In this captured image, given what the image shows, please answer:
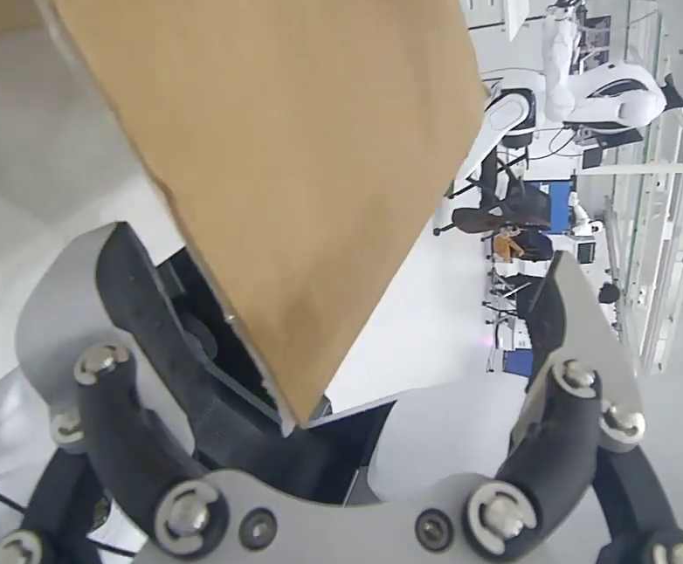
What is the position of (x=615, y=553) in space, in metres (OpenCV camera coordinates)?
(0.046, 0.046, 0.071)

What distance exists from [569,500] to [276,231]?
0.264 ft

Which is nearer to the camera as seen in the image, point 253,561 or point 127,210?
point 253,561

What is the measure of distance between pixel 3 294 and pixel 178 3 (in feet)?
0.616

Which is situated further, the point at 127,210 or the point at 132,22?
the point at 127,210

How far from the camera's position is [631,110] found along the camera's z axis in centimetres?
144.0

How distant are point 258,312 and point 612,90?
1896 millimetres

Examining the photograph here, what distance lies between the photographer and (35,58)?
0.196 meters

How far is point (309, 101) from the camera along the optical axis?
11.9 centimetres

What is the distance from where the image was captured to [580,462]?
0.229 feet

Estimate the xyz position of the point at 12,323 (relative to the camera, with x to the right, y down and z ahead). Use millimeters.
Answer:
(-164, 21, 207)

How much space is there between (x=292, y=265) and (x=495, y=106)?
6.556 ft

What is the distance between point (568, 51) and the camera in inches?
57.95

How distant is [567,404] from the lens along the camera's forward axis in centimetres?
7.7

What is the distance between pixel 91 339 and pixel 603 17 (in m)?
5.930

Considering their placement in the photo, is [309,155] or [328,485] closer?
[309,155]

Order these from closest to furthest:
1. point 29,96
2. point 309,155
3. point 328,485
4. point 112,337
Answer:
point 112,337 → point 309,155 → point 29,96 → point 328,485

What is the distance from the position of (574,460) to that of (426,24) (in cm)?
21.5

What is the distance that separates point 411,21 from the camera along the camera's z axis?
190mm

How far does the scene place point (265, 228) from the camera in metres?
0.103

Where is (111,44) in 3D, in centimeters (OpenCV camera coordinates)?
(-4.3, -4.3, 7.2)

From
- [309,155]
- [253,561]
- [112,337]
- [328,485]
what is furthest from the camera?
[328,485]

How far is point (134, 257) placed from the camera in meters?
0.103
